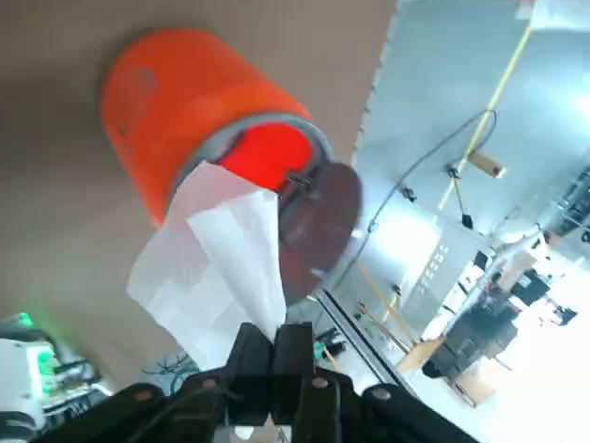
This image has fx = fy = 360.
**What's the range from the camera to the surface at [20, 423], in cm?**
52 centimeters

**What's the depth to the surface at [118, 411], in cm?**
9 centimeters

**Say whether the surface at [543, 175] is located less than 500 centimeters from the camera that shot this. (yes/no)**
yes

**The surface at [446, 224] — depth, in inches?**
92 inches

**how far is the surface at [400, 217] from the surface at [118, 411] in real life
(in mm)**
2626 millimeters

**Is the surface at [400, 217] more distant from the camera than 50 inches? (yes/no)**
yes

